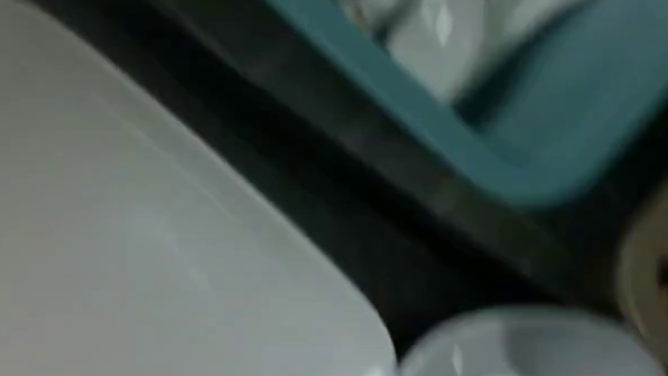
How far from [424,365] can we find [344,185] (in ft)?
0.245

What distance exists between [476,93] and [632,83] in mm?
71

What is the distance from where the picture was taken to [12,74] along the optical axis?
0.354 metres

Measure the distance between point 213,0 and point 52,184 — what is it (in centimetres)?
9.1

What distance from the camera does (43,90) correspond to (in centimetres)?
35.6

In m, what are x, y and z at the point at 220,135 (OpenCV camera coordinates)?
(-0.042, -0.019, 0.379)

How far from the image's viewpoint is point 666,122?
0.426m

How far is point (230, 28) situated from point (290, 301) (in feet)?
0.343

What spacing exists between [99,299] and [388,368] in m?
0.105

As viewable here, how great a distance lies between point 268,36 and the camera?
38.9cm

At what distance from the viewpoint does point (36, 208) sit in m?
0.352

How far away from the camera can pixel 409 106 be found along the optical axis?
0.311 m

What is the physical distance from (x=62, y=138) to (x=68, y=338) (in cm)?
6.9

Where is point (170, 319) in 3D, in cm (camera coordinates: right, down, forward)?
(-5.8, 4.7, 36.0)

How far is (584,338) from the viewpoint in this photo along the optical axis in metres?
0.398

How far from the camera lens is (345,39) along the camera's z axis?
0.307 metres

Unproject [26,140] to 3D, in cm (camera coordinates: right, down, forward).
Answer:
(-10.6, -1.6, 35.4)

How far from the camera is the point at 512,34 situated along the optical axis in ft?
1.314
